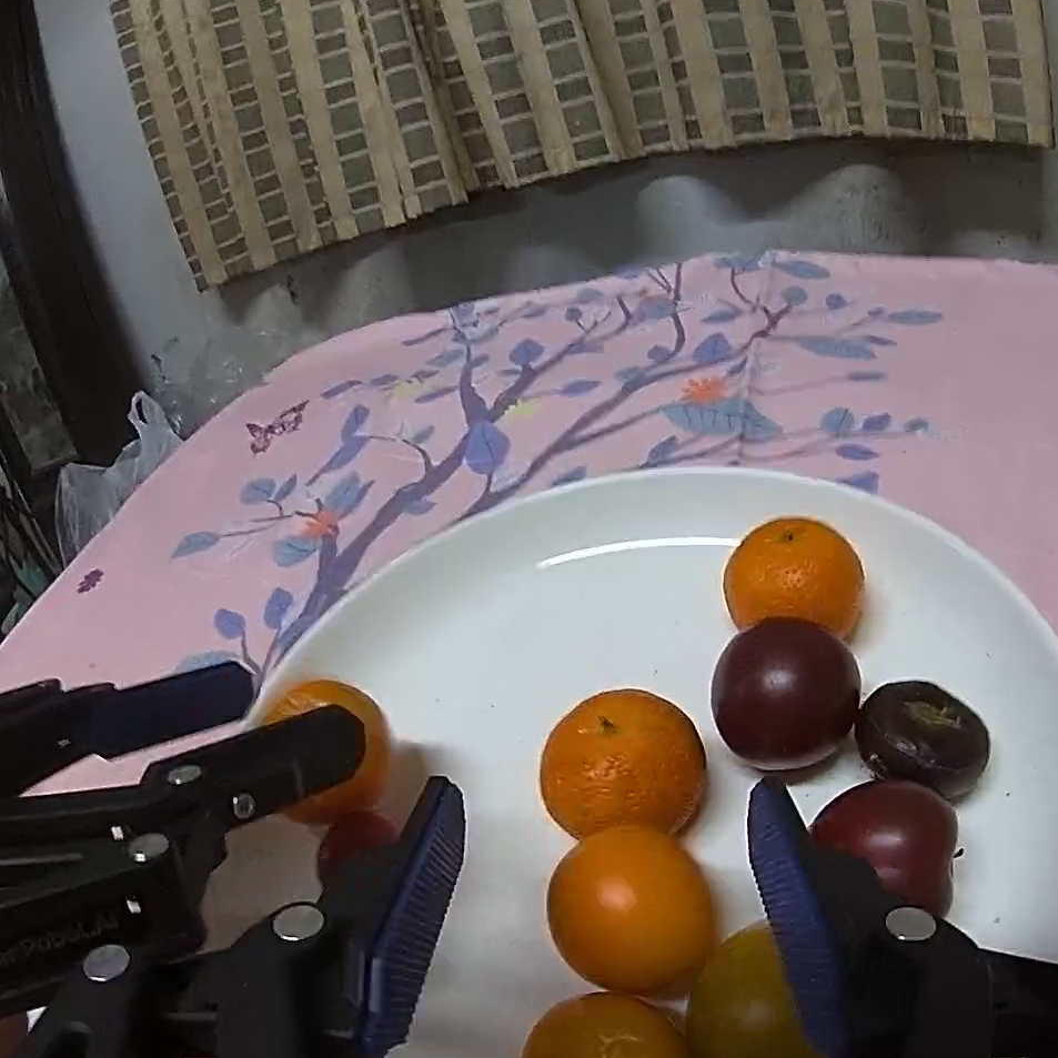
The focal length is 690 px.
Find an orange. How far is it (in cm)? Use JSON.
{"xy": [625, 757], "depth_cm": 16.5}
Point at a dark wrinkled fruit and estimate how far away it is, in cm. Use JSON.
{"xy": [915, 733], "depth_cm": 15.8}
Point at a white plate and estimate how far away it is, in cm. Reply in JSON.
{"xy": [557, 597], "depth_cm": 25.7}
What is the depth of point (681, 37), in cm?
61.6
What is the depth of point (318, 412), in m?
0.491
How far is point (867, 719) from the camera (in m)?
0.166
